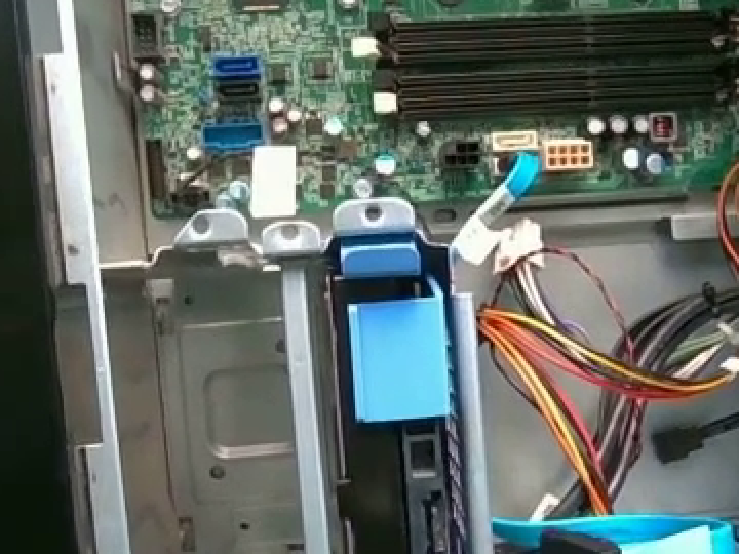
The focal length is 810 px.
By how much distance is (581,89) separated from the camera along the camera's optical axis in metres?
0.318

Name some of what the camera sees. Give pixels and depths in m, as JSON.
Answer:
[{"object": "motherboard", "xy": [446, 11], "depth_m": 0.322}]

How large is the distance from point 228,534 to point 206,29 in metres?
0.198

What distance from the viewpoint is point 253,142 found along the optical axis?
12.27 inches

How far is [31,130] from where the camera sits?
0.522 ft

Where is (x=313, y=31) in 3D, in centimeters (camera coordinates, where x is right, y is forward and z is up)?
(-2.1, 31.9, 9.3)

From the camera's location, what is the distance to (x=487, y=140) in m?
0.320

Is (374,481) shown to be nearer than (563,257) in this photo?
Yes

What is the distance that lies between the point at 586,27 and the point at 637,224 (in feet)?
0.270

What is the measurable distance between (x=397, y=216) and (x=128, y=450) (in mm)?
140

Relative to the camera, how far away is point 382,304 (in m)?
0.177

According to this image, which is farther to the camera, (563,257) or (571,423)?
(563,257)

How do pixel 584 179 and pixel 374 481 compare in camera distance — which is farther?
pixel 584 179

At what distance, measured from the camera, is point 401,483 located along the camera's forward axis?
18.2 cm

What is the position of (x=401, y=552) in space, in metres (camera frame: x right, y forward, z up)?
(0.007, 0.181, -0.063)

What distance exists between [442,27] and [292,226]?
6.64 inches

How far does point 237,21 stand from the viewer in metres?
0.318

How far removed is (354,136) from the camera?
319 millimetres
